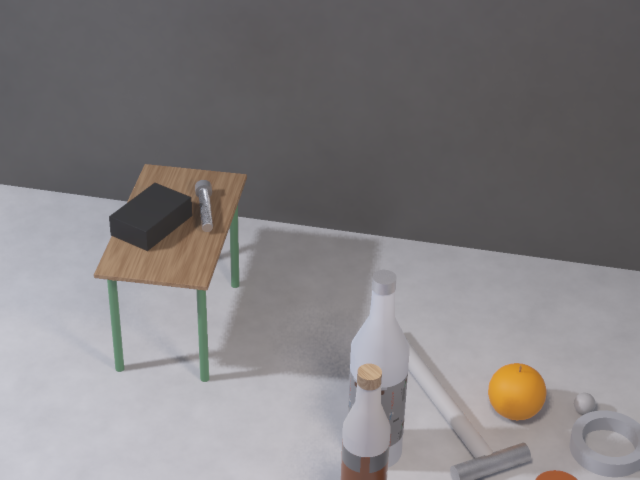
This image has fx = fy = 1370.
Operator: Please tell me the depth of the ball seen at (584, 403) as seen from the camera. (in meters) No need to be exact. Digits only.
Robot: 1.9
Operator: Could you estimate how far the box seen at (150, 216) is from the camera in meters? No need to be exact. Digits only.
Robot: 1.9
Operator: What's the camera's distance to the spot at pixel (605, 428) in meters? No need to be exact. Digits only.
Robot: 1.9
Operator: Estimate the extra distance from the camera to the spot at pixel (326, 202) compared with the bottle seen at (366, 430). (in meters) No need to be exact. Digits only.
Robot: 0.6
